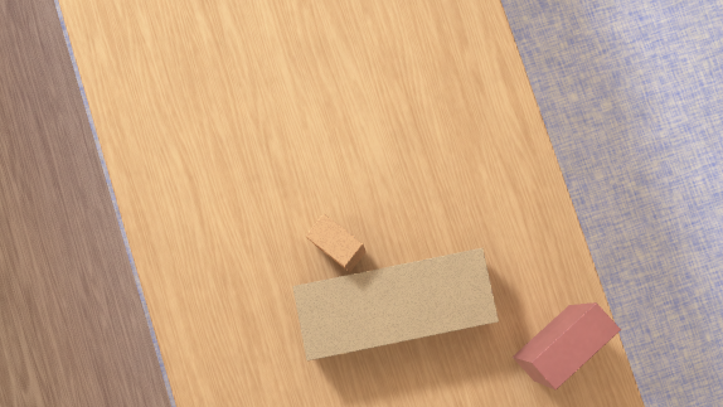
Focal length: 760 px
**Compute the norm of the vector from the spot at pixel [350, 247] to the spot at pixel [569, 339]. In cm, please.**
~25.5 cm

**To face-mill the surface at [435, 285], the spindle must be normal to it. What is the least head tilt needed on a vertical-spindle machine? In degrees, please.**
~0°

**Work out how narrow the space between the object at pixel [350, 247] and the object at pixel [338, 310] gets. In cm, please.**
~0.7 cm

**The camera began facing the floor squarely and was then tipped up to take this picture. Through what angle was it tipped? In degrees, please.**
~9°

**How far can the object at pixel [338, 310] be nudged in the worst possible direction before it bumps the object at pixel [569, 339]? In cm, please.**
~4.8 cm

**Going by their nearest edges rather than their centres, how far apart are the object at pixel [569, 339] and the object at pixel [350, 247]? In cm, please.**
~21.9 cm

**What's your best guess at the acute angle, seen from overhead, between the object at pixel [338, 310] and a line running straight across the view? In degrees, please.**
~11°

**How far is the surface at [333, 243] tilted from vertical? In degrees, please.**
~90°

